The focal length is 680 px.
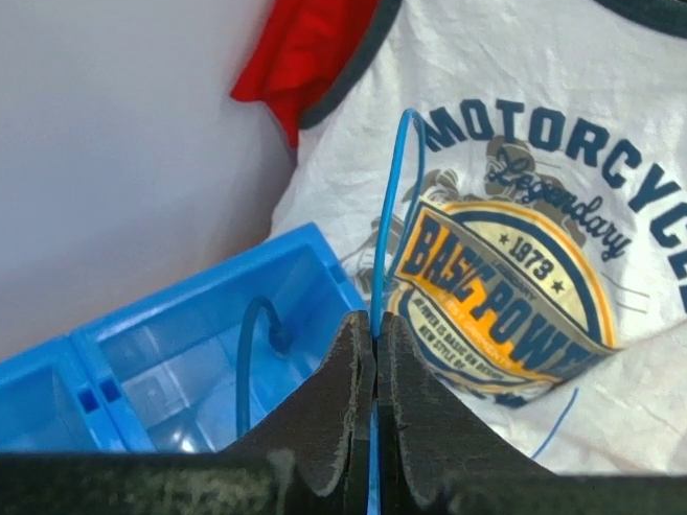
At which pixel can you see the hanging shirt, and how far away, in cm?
(644,181), 36.2 cm

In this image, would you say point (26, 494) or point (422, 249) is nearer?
point (26, 494)

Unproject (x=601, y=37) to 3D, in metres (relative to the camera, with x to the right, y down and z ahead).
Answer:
(0.133, -0.114, 0.341)

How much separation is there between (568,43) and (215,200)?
11.65 inches

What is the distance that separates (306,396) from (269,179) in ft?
1.571

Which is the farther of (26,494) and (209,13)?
(209,13)

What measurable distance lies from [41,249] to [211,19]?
0.608ft

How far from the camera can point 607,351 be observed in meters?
0.386

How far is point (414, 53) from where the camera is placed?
1.339 feet

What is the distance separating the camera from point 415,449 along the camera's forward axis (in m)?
0.077

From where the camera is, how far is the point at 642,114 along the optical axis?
0.348 meters

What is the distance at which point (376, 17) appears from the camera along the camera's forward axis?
0.403 m

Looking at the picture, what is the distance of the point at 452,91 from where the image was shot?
412mm

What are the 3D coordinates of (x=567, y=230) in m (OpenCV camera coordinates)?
(0.135, -0.016, 0.402)

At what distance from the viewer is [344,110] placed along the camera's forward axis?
0.443 meters

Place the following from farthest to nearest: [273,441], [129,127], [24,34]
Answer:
[129,127]
[24,34]
[273,441]

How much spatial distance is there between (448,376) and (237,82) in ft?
0.780

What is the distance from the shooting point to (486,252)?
435mm
